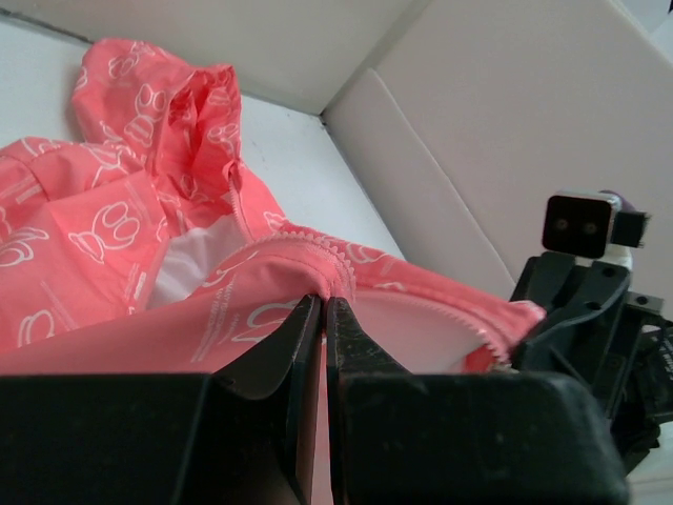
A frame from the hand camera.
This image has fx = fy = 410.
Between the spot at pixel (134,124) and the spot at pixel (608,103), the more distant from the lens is the spot at pixel (608,103).
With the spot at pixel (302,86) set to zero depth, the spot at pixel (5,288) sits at -60.4 centimeters.
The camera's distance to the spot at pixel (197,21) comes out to 59.4 centimeters.
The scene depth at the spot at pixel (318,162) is 79.4 centimeters.
